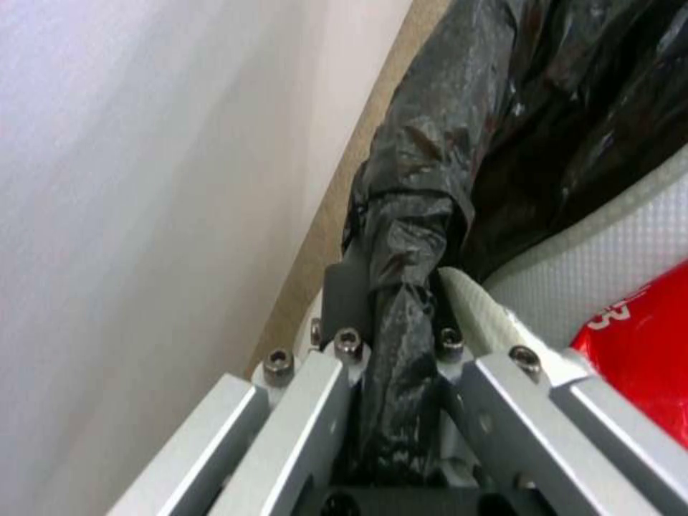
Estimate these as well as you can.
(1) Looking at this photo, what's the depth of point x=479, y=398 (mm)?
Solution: 84mm
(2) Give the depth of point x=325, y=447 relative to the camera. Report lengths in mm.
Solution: 81mm
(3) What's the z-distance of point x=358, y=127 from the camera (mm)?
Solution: 585mm
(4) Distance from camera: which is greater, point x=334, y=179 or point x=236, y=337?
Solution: point x=334, y=179
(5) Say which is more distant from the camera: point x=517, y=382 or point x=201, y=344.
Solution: point x=201, y=344
